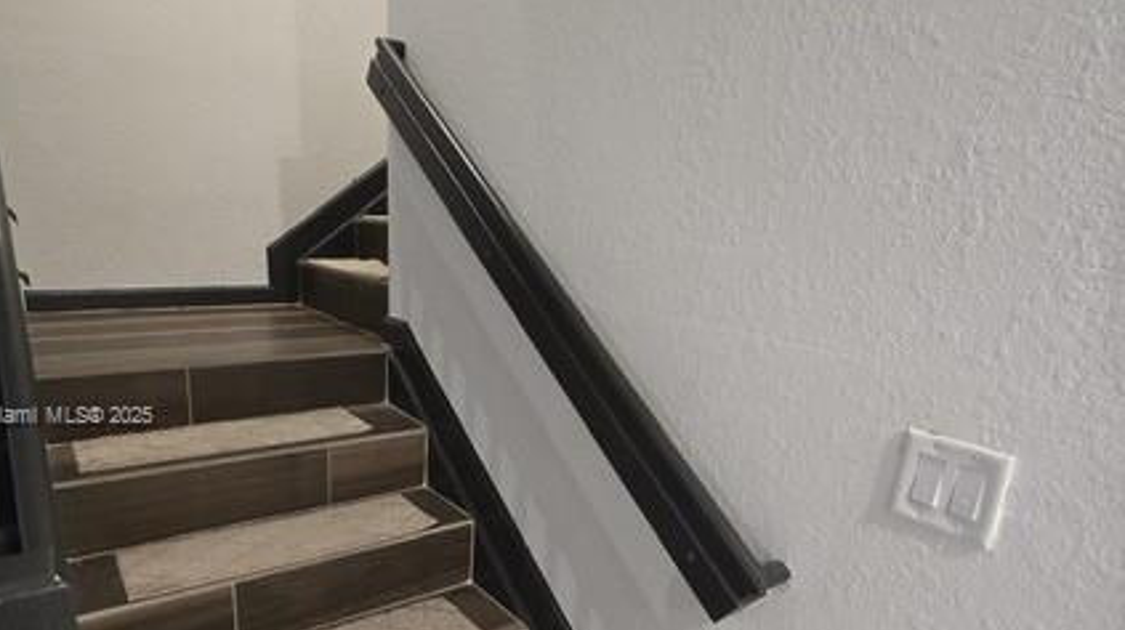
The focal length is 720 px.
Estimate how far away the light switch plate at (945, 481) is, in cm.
83.0
